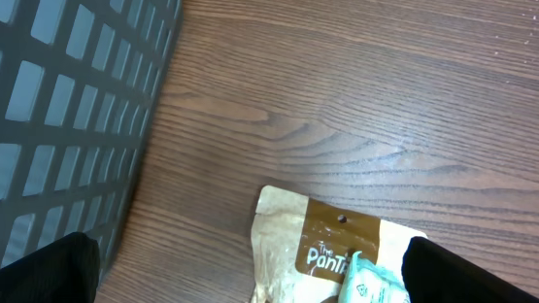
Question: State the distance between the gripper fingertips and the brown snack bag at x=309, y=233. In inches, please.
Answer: The Euclidean distance from the gripper fingertips to the brown snack bag at x=309, y=233 is 7.7 in.

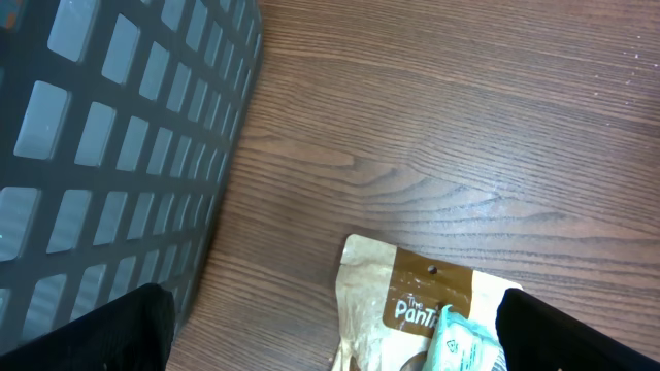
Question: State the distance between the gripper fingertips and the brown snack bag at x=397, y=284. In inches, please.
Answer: The Euclidean distance from the gripper fingertips to the brown snack bag at x=397, y=284 is 7.5 in.

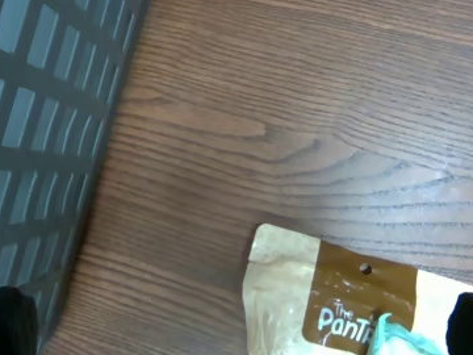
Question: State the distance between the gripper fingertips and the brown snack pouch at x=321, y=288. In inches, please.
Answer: The Euclidean distance from the gripper fingertips to the brown snack pouch at x=321, y=288 is 7.7 in.

